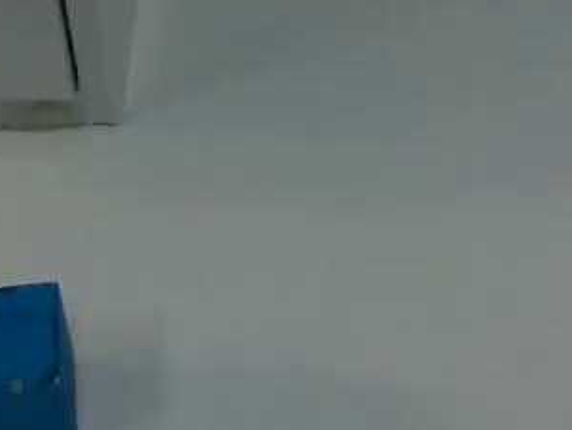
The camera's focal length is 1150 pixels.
From the lens, the spot at pixel column 512, row 179 is about 22 inches away.
From the lens, the spot at pixel column 336, row 288 is about 20 inches away.
From the lens, the spot at pixel column 260, row 334 is about 19 inches away.
From the lens, the spot at pixel column 451, row 2 is about 26 inches away.
From the lens, the spot at pixel column 158, row 65 is about 24 inches away.
